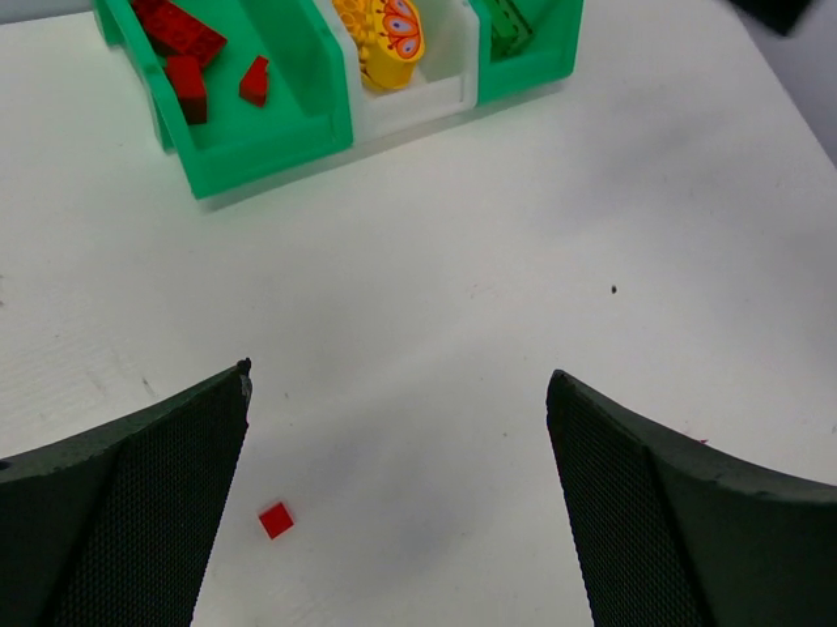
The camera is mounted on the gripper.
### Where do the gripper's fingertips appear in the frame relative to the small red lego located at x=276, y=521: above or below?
Above

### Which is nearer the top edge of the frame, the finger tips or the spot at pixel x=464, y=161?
The spot at pixel x=464, y=161

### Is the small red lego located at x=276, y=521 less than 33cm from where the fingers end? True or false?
True

